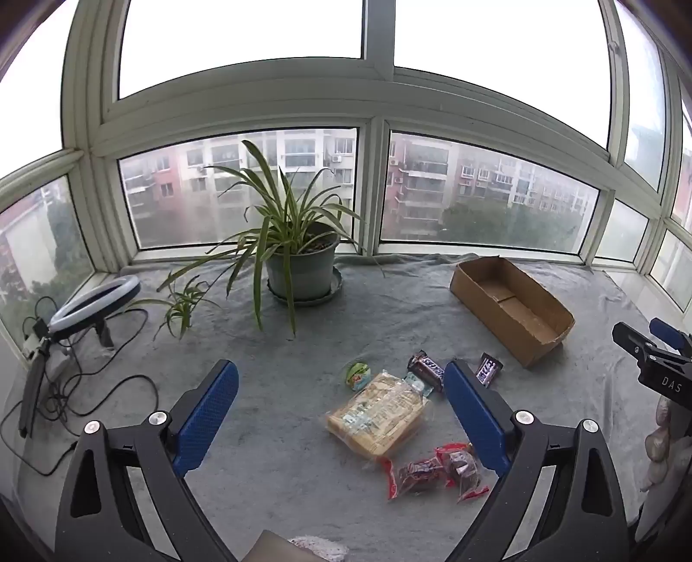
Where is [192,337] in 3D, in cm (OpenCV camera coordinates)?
(-25.9, 8.8, 40.7)

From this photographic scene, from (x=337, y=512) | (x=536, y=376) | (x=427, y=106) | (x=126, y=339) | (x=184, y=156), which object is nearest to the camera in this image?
(x=337, y=512)

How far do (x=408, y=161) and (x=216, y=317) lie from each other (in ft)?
1.723

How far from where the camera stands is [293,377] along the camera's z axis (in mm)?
362

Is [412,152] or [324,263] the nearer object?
[324,263]

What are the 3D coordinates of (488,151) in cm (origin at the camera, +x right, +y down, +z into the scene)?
(36.8, -34.0, 52.5)

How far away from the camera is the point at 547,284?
1.913 feet

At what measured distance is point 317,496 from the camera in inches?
8.91

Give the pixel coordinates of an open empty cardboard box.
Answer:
(514, 309)

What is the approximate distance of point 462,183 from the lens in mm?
582

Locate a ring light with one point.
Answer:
[93, 304]

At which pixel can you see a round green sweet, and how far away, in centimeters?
(357, 374), 35.4 centimeters

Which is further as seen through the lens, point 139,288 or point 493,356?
point 139,288

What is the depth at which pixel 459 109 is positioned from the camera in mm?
414

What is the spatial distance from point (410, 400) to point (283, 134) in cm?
54.7

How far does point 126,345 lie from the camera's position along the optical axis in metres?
0.369

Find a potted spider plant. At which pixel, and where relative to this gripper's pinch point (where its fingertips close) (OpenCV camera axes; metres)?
(299, 259), offset (-0.067, -0.080, 0.289)

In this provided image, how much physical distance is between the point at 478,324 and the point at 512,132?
444 millimetres

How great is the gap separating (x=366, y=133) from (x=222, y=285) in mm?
438

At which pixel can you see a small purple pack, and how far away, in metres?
[488,368], 0.351 metres

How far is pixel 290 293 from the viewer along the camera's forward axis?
1.260 ft

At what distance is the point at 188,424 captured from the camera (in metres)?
0.066
